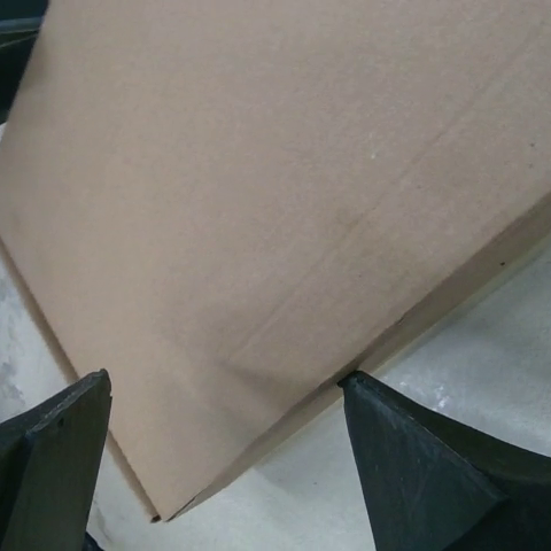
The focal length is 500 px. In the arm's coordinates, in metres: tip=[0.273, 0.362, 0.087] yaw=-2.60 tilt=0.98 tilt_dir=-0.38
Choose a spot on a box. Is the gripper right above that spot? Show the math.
Box: at (312, 173)
Spot straight below the gripper: (239, 367)
Gap right in the image ~ 0.026 m
Gap up in the image ~ 0.055 m
Image right, in the arm's axes = (cos(yaw), sin(yaw)) = (cos(-2.60), sin(-2.60)) = (-0.857, -0.516)
Image up, in the arm's axes = (-sin(yaw), cos(yaw)) = (0.516, -0.857)
Move = gap right * image right + gap up * image up = 0.026 * (-0.857, -0.516) + 0.055 * (0.516, -0.857) = (0.006, -0.061) m
New position = tip + move = (0.273, 0.362) + (0.006, -0.061) = (0.279, 0.301) m
Distance to move = sqrt(0.006**2 + (-0.061)**2) = 0.061 m
Lined up (within 0.02 m)? 0.061 >= 0.02, so no
